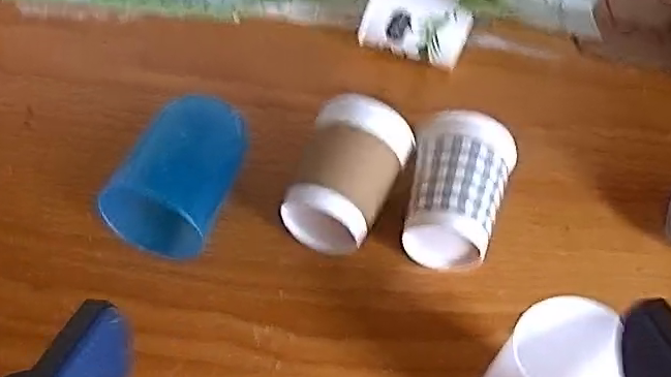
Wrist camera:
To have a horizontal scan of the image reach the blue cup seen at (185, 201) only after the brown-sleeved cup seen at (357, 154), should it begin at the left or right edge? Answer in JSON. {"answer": "right"}
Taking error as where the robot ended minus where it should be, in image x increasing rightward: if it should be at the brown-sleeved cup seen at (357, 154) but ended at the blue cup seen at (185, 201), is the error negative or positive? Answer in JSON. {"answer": "negative"}
